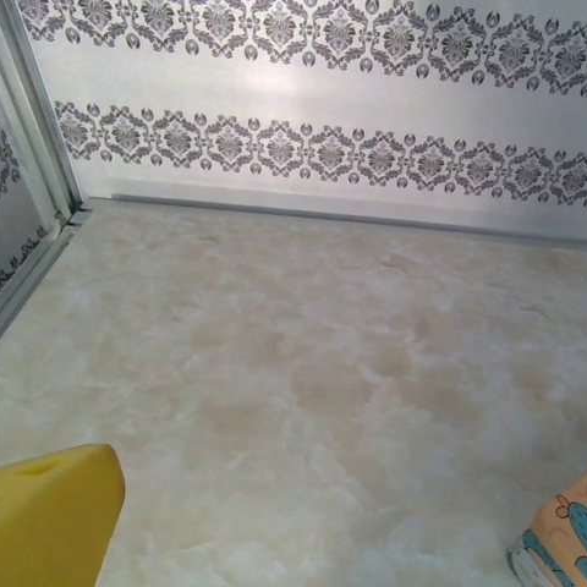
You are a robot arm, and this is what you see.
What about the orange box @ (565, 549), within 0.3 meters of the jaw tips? Yep
